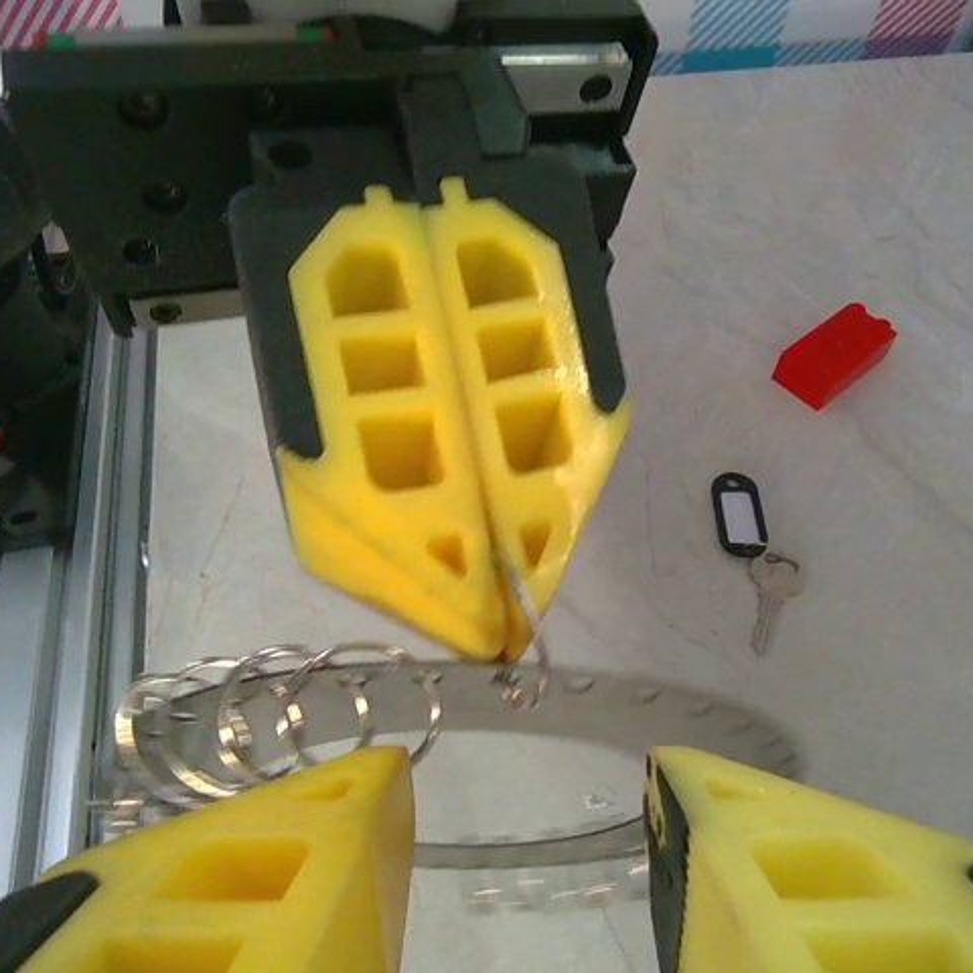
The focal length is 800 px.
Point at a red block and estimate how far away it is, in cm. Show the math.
Location: (832, 355)
Edges: (815, 330), (855, 379)
Apparent size = √((855 − 815)² + (379 − 330)²) = 63 px
True size ≈ 3.3 cm
Depth = focal length × true size ÷ apparent size = 800 × 3.3 ÷ 63 = 41.9 cm
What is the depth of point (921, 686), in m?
0.328
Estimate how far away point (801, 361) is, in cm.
41.1
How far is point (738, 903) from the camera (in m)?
0.060
